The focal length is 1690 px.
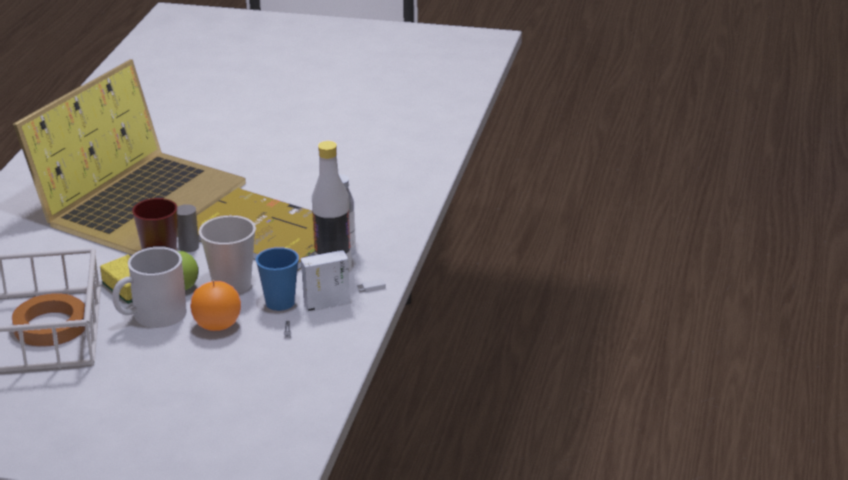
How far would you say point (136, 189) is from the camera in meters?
3.02

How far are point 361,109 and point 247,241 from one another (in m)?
0.69

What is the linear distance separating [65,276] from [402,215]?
594 mm

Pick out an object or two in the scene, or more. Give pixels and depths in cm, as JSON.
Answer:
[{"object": "laptop", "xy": [109, 161], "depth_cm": 304.0}]

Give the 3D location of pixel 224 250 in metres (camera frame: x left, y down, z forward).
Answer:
(0.316, 0.017, 2.682)

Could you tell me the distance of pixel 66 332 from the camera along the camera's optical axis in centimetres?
262.1

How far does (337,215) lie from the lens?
2722 millimetres

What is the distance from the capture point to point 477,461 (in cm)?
361.1

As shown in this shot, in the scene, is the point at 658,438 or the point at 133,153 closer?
the point at 133,153

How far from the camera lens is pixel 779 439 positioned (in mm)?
3660

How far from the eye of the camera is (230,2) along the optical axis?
580.1cm

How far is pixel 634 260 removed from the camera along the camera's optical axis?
169.53 inches

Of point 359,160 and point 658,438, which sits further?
point 658,438

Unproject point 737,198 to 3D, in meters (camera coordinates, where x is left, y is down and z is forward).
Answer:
(-0.847, -0.112, 4.573)

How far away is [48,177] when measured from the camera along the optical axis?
2922 millimetres

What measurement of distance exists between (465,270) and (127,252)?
1.55 m

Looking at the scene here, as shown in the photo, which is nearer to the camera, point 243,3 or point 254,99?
point 254,99

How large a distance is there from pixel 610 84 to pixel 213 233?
104.50 inches
